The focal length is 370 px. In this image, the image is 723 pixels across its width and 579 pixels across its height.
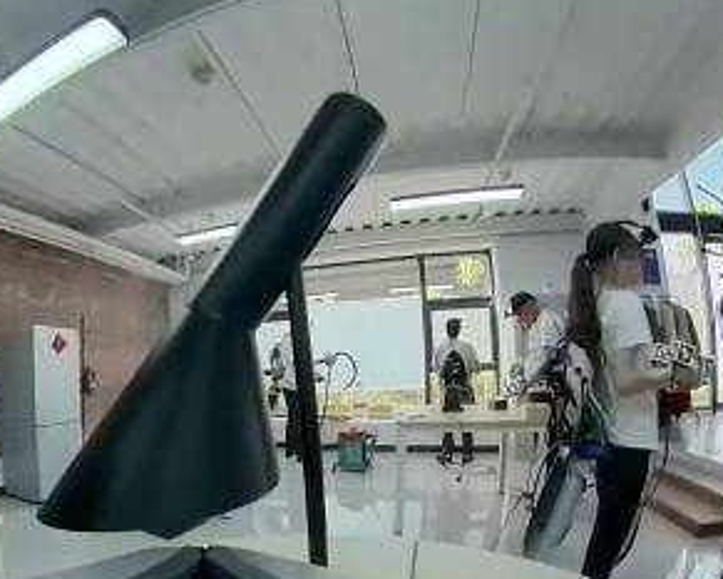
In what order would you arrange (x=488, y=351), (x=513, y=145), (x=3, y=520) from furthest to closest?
(x=488, y=351) > (x=513, y=145) > (x=3, y=520)

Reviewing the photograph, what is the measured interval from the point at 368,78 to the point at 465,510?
2.813m

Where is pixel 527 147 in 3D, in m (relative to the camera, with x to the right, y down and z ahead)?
(1.293, -1.070, 2.991)

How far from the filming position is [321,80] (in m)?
2.183

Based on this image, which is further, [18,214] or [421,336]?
[421,336]

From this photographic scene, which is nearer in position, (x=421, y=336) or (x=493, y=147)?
(x=493, y=147)

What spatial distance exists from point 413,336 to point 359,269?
1024mm

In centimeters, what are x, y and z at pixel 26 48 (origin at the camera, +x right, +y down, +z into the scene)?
(-144.2, -130.6, 123.5)

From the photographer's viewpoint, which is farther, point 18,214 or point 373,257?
point 373,257

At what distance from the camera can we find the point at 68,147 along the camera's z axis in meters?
2.043

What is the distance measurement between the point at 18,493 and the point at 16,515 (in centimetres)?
39.0

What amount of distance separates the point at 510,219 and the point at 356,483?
3238 mm

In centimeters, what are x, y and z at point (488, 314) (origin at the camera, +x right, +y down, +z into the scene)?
(147.2, 25.7, 461.3)

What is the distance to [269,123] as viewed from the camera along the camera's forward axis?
8.127 feet

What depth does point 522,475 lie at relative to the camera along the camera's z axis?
10.429ft

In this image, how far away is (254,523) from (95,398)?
7.364 ft

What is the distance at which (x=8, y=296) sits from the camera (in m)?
2.159

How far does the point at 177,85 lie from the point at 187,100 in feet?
0.476

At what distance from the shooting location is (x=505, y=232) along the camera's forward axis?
443.7 cm

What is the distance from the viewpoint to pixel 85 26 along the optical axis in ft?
3.363

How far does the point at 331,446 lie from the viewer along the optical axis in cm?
436.1

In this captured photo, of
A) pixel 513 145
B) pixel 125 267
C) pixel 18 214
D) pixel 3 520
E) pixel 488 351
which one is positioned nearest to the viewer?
pixel 3 520

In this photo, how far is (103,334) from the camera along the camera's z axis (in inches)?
128.39
